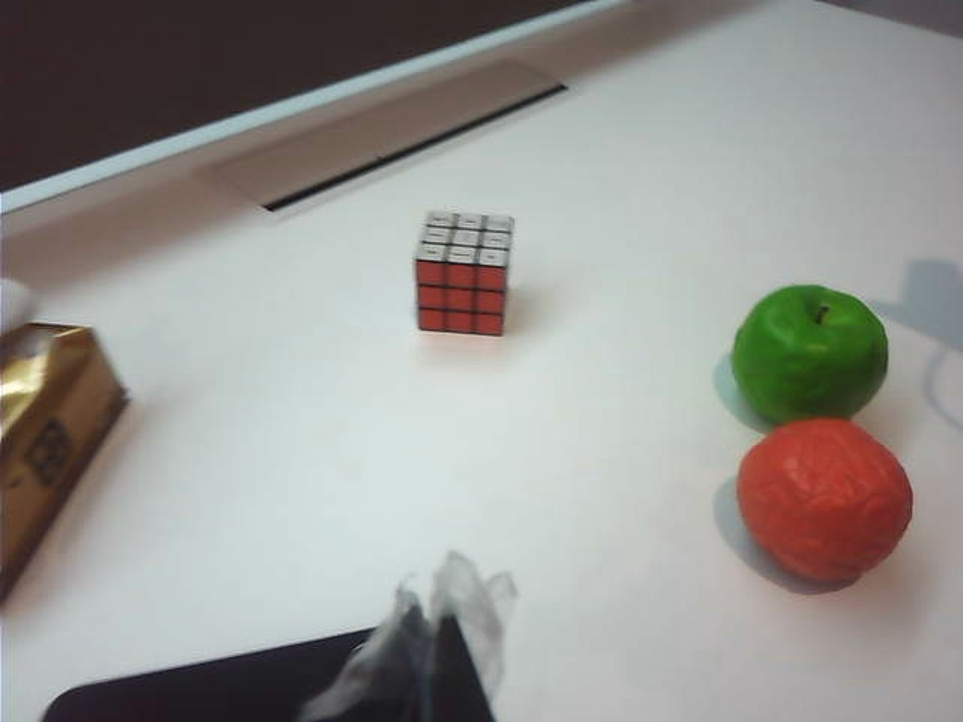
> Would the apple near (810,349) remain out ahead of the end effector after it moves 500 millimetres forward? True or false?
False
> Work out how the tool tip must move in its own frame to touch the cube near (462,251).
Move 14 millimetres left, 65 millimetres down and 337 millimetres forward.
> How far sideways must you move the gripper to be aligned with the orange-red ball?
Close to 147 millimetres right.
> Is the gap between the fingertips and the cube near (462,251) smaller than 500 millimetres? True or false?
True
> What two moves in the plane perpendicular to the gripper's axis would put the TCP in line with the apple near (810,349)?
It's 170 millimetres right and 86 millimetres down.
